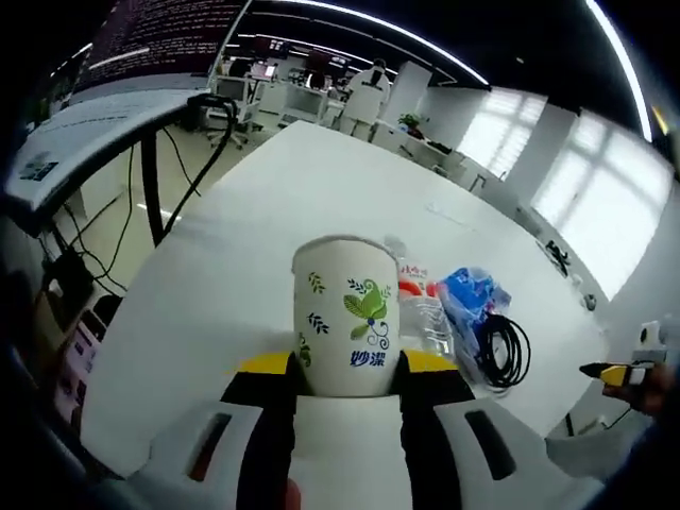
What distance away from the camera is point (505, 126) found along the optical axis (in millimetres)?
2784

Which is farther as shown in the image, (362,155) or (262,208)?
(362,155)

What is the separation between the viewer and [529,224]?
218.0 centimetres

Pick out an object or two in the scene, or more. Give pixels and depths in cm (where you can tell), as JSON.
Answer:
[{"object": "clear bottle", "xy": [422, 316]}, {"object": "coiled black cable", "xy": [499, 351]}, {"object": "cup", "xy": [345, 316], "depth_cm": 10.0}, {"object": "blue packet", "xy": [468, 298], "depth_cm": 27.1}]

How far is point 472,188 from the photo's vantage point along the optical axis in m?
3.10

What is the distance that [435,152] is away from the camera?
10.816 ft

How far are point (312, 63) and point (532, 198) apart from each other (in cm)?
356.3

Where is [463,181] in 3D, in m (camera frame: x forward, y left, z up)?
(3.220, -1.918, 1.203)

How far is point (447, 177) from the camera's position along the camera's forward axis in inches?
119.62

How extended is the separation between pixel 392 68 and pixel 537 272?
6686mm

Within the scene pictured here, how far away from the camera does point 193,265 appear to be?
191 millimetres

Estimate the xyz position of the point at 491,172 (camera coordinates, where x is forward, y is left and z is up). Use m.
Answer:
(3.075, -2.449, 1.385)

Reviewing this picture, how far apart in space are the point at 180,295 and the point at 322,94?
97.54 inches

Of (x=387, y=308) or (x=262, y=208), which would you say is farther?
(x=262, y=208)

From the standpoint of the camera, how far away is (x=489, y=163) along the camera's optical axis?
3150 millimetres

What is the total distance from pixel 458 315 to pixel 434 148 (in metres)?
3.68

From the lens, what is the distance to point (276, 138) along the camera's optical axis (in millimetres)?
579

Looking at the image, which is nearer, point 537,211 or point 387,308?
point 387,308
